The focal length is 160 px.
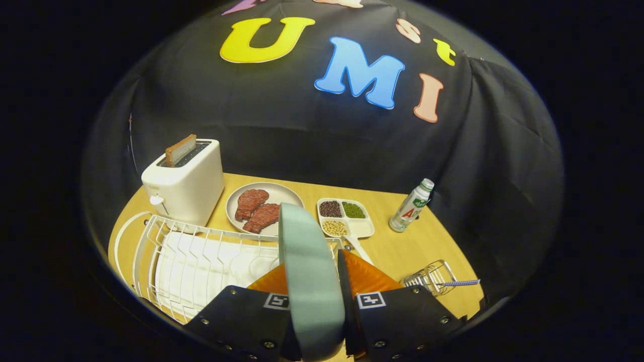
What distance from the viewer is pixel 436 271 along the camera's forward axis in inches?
13.30

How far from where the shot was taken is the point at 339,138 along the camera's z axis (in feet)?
2.098

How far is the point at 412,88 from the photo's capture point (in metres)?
0.547

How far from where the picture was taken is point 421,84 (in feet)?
1.754

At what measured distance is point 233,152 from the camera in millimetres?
549

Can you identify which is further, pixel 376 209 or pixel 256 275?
pixel 376 209

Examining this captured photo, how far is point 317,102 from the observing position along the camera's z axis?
1.729ft

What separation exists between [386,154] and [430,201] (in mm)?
499

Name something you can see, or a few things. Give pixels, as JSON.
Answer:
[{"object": "plate", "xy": [310, 282]}, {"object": "dish rack", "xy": [190, 261]}, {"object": "basket", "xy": [433, 276]}]

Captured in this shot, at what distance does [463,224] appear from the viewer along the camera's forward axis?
68.7 cm

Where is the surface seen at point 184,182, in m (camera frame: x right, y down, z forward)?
(-0.256, -0.010, 0.215)

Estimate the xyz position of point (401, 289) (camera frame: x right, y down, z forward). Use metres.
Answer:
(0.039, 0.061, 0.063)

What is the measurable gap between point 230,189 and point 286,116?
0.346 metres

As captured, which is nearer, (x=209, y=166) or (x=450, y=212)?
(x=209, y=166)

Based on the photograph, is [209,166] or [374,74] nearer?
[209,166]

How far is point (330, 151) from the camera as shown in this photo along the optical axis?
662 millimetres

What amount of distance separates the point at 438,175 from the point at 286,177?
2.861 ft

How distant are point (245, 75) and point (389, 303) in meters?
0.678
